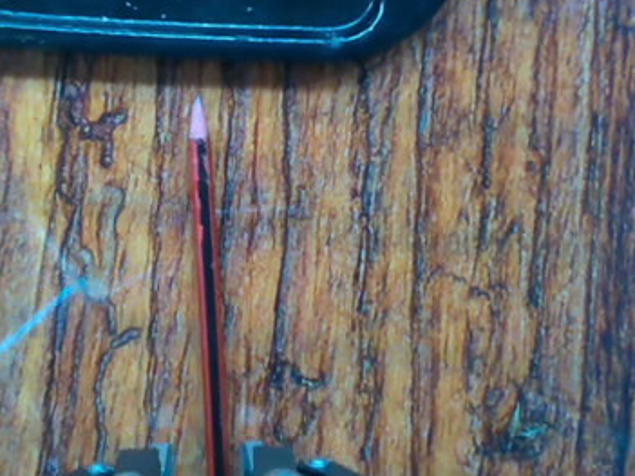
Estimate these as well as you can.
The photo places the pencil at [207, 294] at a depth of 26.6 cm.
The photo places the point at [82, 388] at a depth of 26.1 cm.
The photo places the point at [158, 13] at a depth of 25.1 cm.
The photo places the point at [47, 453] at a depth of 26.0 cm.
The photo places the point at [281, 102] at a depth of 26.9 cm.
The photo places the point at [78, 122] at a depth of 25.9 cm.
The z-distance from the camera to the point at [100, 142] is 26.1 cm.
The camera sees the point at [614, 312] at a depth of 28.6 cm.
